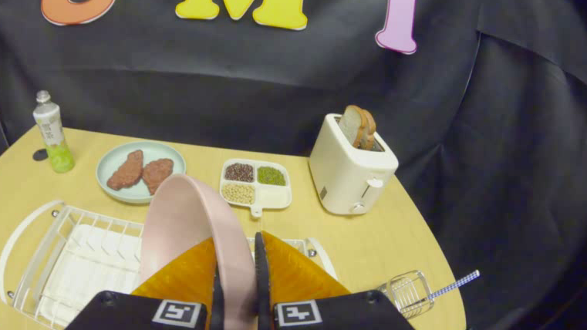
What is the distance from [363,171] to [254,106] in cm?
39.0

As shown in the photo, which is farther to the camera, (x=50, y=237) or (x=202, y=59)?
(x=202, y=59)

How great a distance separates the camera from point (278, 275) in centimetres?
10.4

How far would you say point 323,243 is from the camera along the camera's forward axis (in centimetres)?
47.3

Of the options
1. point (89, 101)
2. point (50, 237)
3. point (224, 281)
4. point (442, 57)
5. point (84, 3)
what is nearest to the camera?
point (224, 281)

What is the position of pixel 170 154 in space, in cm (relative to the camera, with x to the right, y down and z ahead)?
(-29.9, -2.5, 55.9)

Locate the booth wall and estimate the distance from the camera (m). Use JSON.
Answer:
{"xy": [237, 71], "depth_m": 0.614}

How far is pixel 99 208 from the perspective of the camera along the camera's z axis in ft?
1.220

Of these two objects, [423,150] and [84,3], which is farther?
[423,150]

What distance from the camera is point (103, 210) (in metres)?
0.374

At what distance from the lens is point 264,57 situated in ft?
1.996

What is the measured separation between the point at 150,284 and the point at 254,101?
65.9 centimetres

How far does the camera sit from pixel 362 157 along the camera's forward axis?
47.0 centimetres

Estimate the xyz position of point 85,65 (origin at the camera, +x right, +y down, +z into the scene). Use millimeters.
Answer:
(-577, -316, 459)

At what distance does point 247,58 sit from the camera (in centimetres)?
59.8

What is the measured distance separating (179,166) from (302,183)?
305mm

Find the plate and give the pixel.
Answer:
[187,217]

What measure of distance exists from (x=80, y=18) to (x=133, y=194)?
1.910 feet

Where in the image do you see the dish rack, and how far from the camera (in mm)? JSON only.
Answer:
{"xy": [52, 256], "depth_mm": 230}

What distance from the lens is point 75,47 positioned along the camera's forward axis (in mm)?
410
